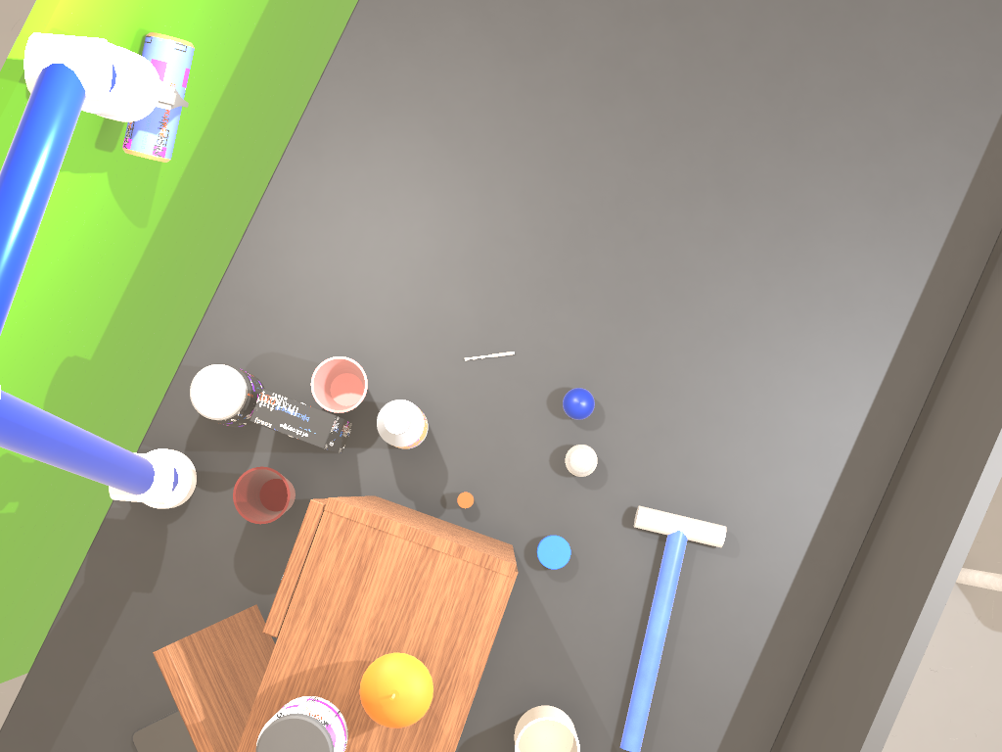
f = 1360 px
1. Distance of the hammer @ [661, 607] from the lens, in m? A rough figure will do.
around 1.7 m
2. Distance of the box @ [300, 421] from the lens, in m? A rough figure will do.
around 1.5 m
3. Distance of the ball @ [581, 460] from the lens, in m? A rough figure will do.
around 1.7 m
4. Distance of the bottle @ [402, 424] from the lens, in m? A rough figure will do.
around 1.6 m
